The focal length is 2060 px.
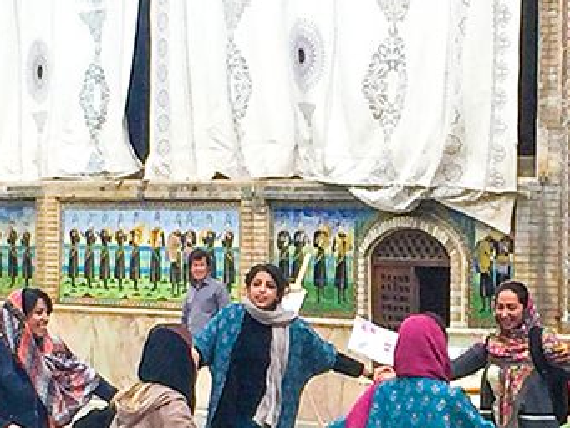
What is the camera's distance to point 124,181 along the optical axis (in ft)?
62.1

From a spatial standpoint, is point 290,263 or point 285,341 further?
point 290,263

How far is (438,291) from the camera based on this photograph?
1635cm

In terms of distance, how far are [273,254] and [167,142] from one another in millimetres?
1611

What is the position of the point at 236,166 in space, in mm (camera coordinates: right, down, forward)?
(-413, -408, 17747)

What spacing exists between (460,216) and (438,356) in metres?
9.54

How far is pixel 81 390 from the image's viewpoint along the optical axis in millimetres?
9177

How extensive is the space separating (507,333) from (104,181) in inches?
398

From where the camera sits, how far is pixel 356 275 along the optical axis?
16.8 metres

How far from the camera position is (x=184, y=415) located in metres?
7.01

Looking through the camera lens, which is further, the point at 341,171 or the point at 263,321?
the point at 341,171

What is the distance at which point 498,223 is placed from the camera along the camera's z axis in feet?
50.8

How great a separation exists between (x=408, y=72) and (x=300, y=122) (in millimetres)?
1410

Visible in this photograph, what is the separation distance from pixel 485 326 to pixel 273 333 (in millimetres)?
7096

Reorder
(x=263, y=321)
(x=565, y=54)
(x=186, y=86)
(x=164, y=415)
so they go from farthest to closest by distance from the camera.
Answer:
1. (x=186, y=86)
2. (x=565, y=54)
3. (x=263, y=321)
4. (x=164, y=415)

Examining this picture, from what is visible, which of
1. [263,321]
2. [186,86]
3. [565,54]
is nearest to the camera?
[263,321]

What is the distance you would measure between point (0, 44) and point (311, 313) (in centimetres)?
485

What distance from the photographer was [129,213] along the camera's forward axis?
19029 mm

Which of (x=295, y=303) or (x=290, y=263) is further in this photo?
(x=290, y=263)

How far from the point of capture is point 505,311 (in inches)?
359

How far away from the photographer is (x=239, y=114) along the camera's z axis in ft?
57.7

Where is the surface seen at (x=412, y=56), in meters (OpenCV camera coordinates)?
(0.98, -1.22, 15.95)

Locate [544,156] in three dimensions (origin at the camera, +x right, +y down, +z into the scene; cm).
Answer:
(193, -43, 1528)
